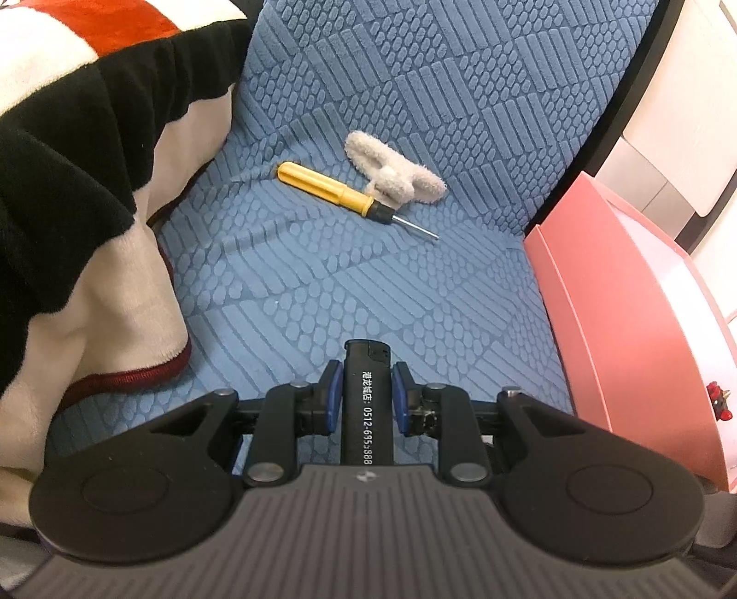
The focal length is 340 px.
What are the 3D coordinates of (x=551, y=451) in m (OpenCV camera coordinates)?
(0.039, 0.035, 0.060)

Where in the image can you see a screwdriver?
[341, 193]

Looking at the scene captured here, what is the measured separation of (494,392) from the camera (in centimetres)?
24.8

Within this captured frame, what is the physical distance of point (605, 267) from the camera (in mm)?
271

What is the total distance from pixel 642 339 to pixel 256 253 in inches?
12.55

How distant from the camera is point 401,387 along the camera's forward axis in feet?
0.377

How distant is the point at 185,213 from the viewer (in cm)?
25.2

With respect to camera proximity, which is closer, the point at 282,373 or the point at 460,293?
the point at 282,373

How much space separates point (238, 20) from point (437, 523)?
0.376 meters

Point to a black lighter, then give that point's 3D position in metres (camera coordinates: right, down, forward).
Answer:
(367, 406), at (0.000, 0.046, 0.130)

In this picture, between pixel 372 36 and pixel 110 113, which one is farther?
pixel 372 36

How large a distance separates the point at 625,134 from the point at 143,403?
1.697 feet

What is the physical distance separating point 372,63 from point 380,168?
11.0 centimetres

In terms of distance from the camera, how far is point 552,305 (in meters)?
0.334

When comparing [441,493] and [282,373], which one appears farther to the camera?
[282,373]

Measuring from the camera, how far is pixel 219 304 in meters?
0.215

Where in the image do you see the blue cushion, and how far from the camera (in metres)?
(368, 276), 0.279 metres

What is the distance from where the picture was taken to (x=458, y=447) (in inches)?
2.72

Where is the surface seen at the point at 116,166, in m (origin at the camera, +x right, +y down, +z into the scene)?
(-0.118, -0.057, 0.123)

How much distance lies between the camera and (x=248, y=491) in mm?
53
